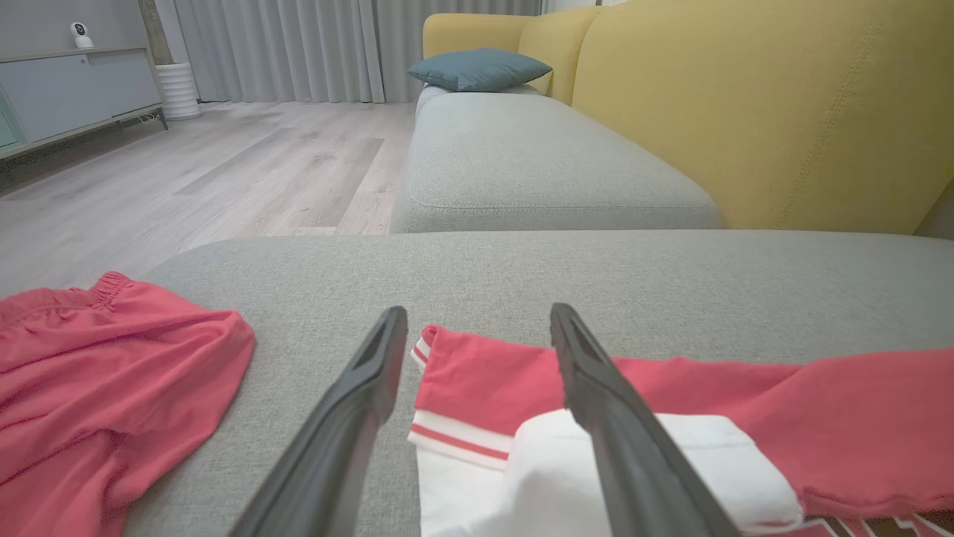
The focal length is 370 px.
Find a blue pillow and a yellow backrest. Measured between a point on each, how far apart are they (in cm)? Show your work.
Blue pillow: at (481, 69), depth ≈ 148.6 cm
Yellow backrest: at (783, 95), depth ≈ 53.2 cm
Gap in the image plane ≈ 74.6 cm
Depth gap = 148.6 - 53.2 = 95.4 cm
Total distance = √(gap in the image plane² + depth gap²) = √(74.6² + 95.4²) = 121.1 cm
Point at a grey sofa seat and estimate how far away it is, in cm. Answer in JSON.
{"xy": [793, 297], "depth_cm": 29.0}
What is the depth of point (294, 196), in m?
1.44
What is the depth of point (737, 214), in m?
0.63
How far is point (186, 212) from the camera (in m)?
1.29
